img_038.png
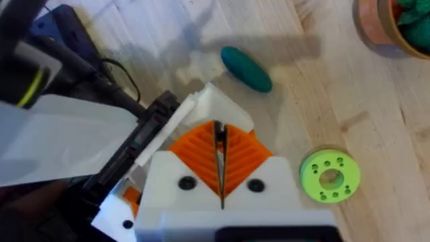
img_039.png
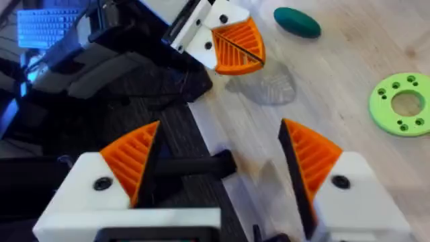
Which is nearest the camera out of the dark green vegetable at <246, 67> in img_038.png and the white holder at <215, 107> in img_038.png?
white holder
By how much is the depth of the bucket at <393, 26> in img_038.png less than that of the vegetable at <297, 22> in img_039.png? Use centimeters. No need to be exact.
17
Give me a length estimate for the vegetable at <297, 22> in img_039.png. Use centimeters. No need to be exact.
9
